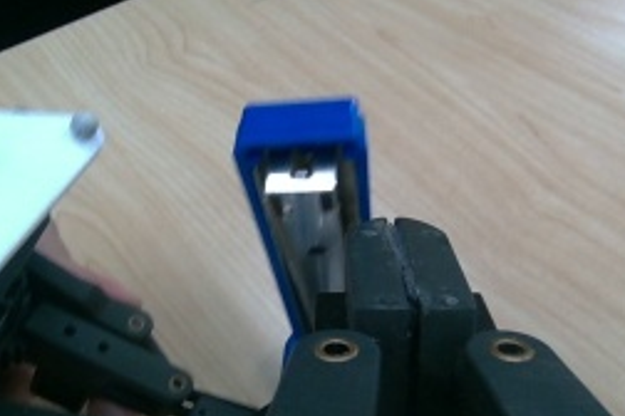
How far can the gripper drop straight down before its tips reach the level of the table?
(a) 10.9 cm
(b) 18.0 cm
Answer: a
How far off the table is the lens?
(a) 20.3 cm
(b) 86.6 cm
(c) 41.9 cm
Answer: a
